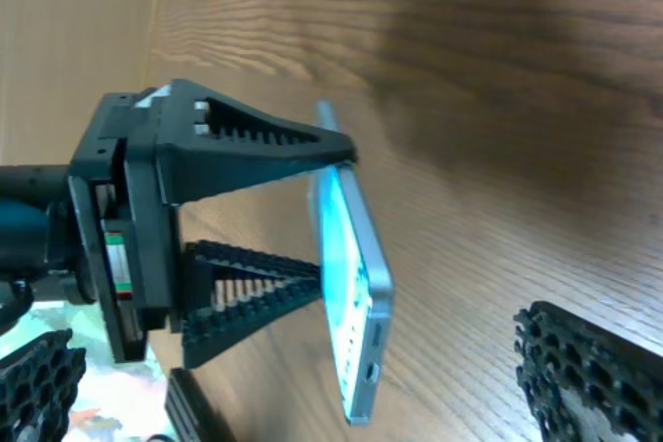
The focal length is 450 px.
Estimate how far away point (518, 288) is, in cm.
22.2
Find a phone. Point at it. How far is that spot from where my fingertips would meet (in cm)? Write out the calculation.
Where the fingertips would meet: at (279, 355), depth ≈ 9.5 cm
Phone: at (357, 280), depth ≈ 13.5 cm
Ahead = object depth - fingertip depth = 13.5 - 9.5 = 4.0 cm
Right of the fingertips ≈ 2.3 cm
Down from the fingertips ≈ -0.8 cm
Straight-line distance = √(ahead² + right² + down²) = √(4.0² + 2.3² + (-0.8)²) = 4.7 cm
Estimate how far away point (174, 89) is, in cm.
17.5
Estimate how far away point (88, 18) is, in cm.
73.2
